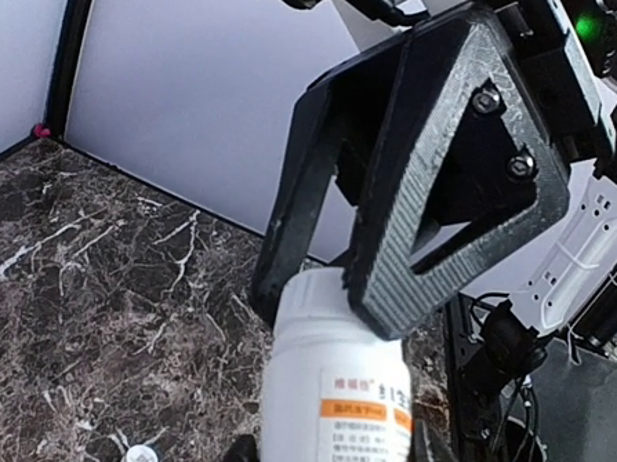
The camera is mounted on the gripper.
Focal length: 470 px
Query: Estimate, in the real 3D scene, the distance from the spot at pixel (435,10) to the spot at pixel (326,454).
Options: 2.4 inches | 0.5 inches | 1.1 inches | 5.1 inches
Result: 5.1 inches
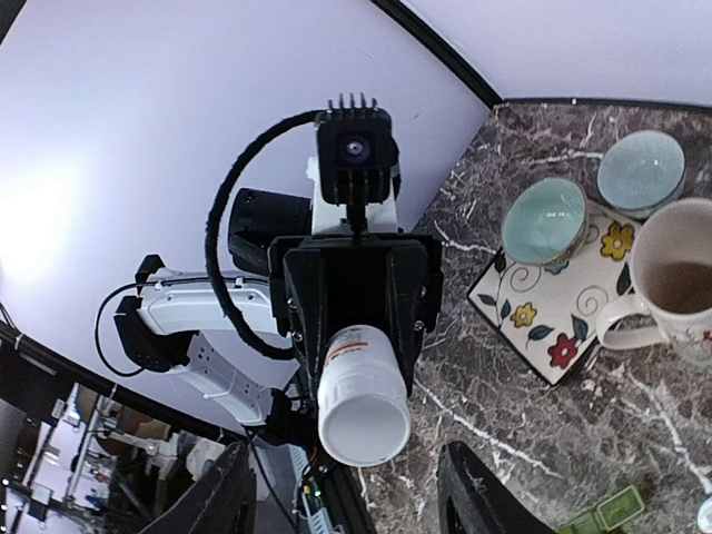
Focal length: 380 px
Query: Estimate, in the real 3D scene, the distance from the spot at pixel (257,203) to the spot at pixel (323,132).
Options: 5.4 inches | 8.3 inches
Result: 5.4 inches
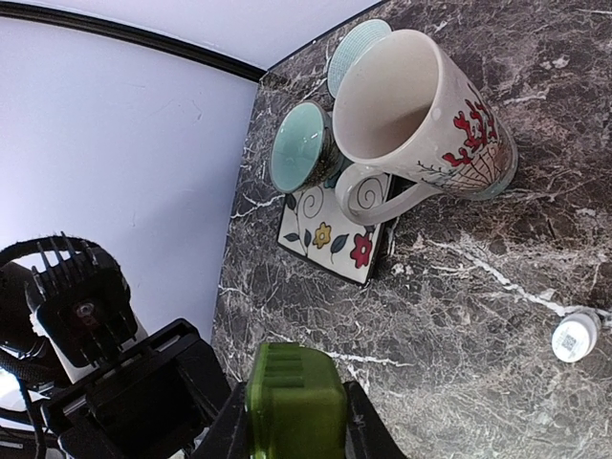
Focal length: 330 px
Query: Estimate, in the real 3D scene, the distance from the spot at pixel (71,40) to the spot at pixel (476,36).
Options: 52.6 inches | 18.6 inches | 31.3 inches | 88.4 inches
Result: 31.3 inches
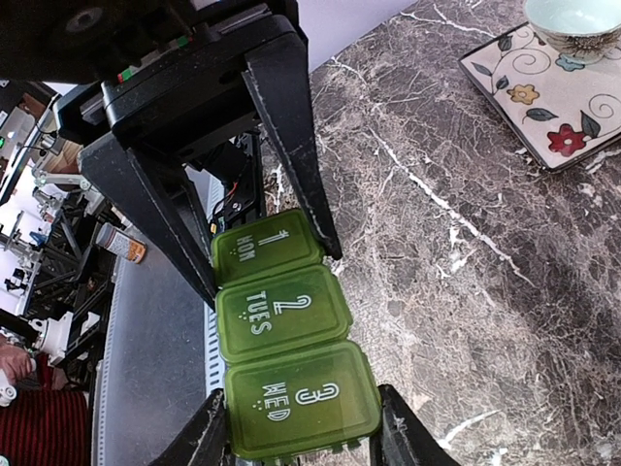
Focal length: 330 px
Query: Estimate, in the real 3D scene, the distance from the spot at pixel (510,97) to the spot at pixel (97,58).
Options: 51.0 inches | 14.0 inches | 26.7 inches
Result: 14.0 inches
